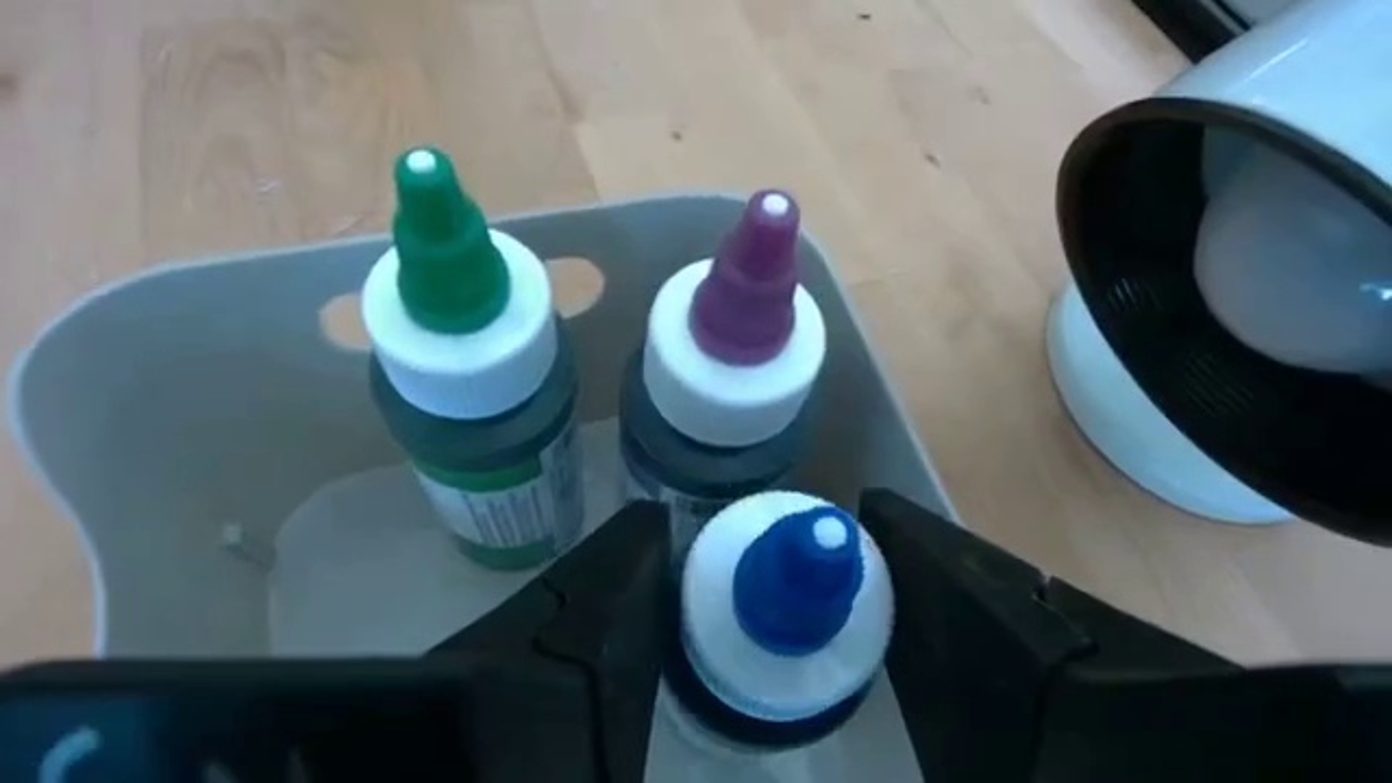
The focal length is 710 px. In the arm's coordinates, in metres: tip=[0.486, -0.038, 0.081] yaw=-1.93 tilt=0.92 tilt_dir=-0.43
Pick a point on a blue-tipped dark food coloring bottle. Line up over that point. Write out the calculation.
Blue-tipped dark food coloring bottle: pixel (777, 599)
Spot straight below the gripper: (710, 640)
Gap right in the picture ≈ -0.004 m
Gap up in the picture ≈ -0.021 m (as if seen from straight overhead; perspective puts the point's pixel above the landing spot)
Picture right, in the arm's axes = (cos(yaw), sin(yaw)) = (cos(-1.93), sin(-1.93)) = (-0.352, -0.936)
Picture up, in the arm's axes = (-sin(yaw), cos(yaw)) = (0.936, -0.352)
Move = gap right · picture right + gap up · picture up = -0.004 · (-0.352, -0.936) + (-0.021) · (0.936, -0.352) = (-0.018, 0.011) m
Target = tip + move = (0.486, -0.038) + (-0.018, 0.011) = (0.468, -0.027) m
Length of the move = √((-0.018)² + 0.011²) = 0.021 m
Lined up already (within 0.02 m)? 0.021 ≥ 0.02, so no
